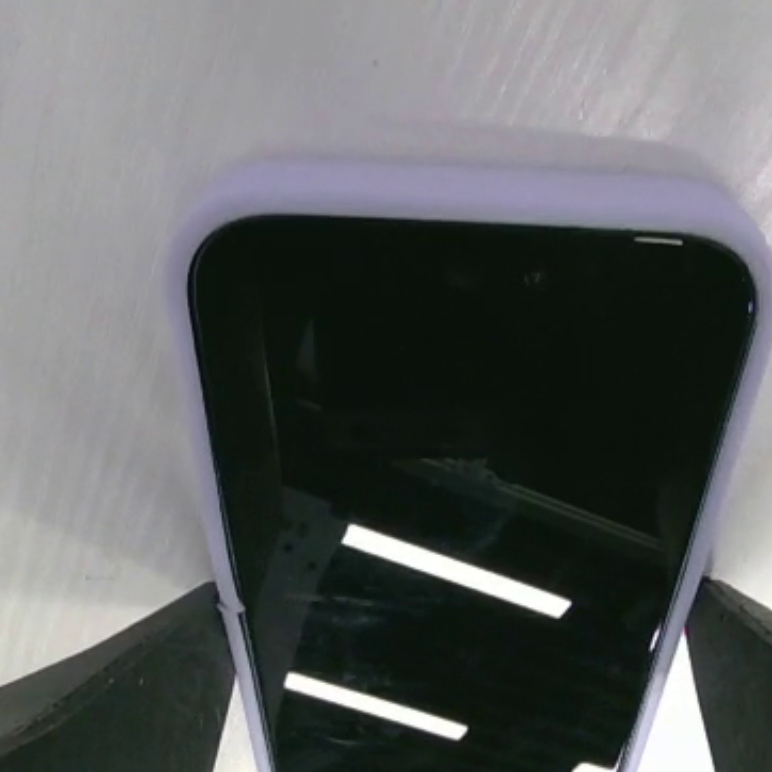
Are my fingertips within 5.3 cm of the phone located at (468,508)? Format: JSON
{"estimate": true}
